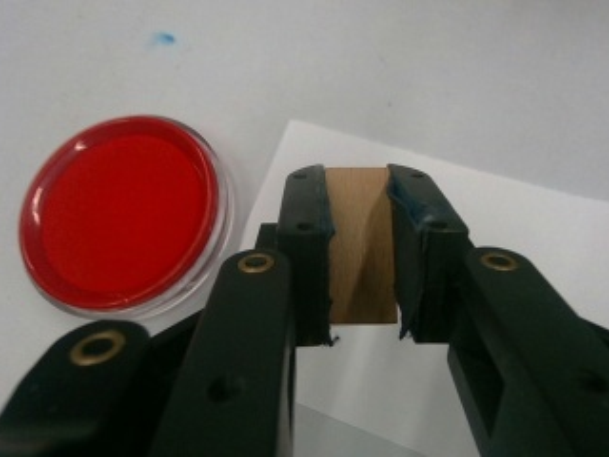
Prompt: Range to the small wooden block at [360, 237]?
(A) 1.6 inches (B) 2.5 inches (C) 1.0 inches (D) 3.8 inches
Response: (D) 3.8 inches

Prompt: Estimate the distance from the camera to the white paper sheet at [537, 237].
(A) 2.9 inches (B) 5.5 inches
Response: (B) 5.5 inches

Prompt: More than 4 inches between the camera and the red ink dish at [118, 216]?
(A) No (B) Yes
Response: (B) Yes

